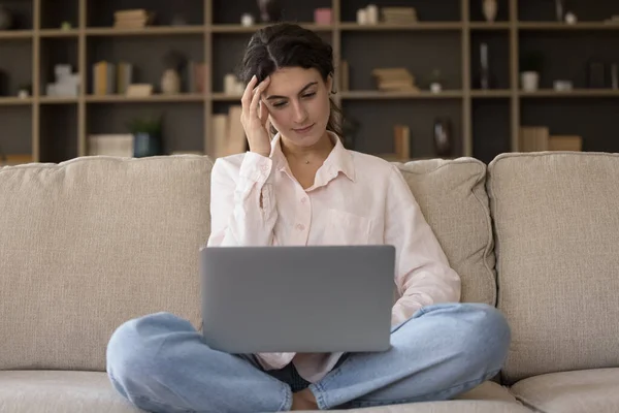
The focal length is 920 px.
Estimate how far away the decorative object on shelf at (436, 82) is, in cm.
517.2
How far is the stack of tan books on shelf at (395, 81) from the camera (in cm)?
514.5
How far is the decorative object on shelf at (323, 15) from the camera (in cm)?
512.5
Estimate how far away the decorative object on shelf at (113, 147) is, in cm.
521.9
